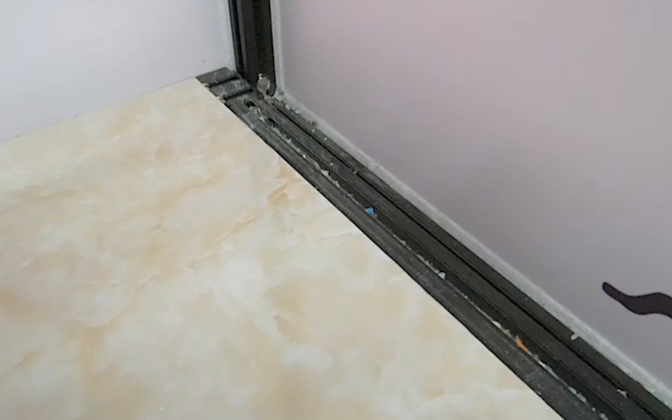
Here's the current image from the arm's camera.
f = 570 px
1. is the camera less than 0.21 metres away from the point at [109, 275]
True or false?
false
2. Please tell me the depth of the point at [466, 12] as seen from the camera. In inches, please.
14.0 inches
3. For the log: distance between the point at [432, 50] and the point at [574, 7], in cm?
10.8 centimetres
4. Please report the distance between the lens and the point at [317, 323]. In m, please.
0.301 metres
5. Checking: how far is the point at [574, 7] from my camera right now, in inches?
11.6 inches
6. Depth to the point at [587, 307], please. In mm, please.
342 millimetres
